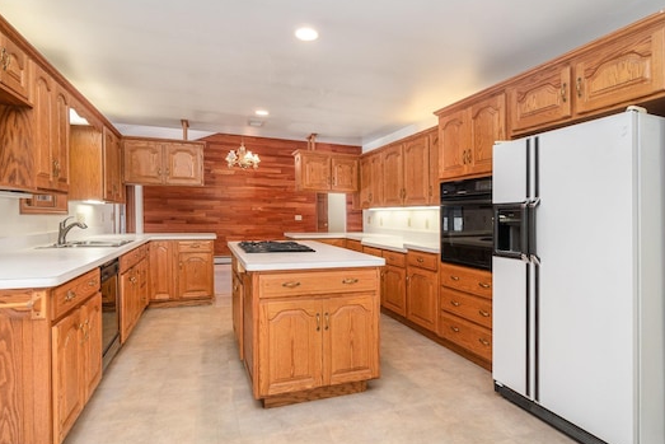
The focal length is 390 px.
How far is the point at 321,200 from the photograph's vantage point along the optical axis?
8703 mm

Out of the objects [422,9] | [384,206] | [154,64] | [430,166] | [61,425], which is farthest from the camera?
[384,206]

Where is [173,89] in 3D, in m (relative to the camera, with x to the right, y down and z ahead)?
(-1.56, -1.31, 3.89)

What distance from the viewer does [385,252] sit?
446 centimetres

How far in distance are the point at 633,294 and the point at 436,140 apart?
8.78ft

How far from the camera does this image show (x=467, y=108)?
10.2 feet

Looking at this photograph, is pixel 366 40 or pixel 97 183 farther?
pixel 97 183

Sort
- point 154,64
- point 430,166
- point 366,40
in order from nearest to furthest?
point 366,40
point 154,64
point 430,166

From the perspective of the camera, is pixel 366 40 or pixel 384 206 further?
pixel 384 206

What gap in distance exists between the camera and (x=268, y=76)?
346 centimetres

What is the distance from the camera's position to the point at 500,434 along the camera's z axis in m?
2.06

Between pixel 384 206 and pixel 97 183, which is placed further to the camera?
pixel 384 206

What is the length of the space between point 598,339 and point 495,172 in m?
1.12

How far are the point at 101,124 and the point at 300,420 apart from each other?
369 cm

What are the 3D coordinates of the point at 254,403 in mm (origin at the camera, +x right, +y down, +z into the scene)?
(-470, 1117, 2446)

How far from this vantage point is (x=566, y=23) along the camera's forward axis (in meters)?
2.34

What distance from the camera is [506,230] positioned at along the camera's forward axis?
2381 millimetres

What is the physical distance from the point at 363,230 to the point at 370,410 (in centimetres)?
448

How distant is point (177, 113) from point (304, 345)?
366 centimetres

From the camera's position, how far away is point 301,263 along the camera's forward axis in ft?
7.63

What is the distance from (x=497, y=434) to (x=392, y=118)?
12.5 feet

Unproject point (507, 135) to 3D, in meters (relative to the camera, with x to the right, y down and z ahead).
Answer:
(1.25, -0.62, 2.69)

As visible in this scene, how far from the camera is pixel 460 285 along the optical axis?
10.3ft
